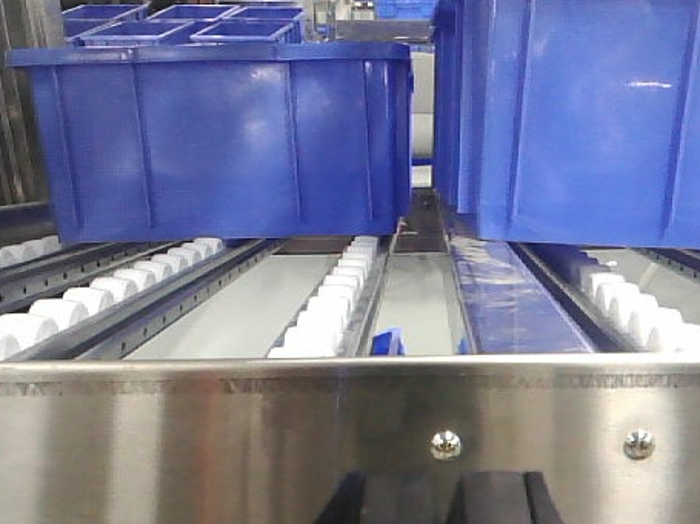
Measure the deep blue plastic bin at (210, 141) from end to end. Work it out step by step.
Physical size ≈ 33.5 cm
Edges: (43, 146), (409, 136)
Size in pixels = √((409 − 43)² + (146 − 136)²) = 366 px
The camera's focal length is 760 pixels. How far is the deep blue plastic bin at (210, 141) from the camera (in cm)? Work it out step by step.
Distance = focal length × physical size / size in pixels = 760 × 33.5 / 366 = 69.6 cm
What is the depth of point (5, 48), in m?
0.830
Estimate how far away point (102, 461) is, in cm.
22.6
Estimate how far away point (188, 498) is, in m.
0.229
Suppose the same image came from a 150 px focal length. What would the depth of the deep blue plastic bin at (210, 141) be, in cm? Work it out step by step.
Distance = focal length × physical size / size in pixels = 150 × 33.5 / 366 = 13.7 cm
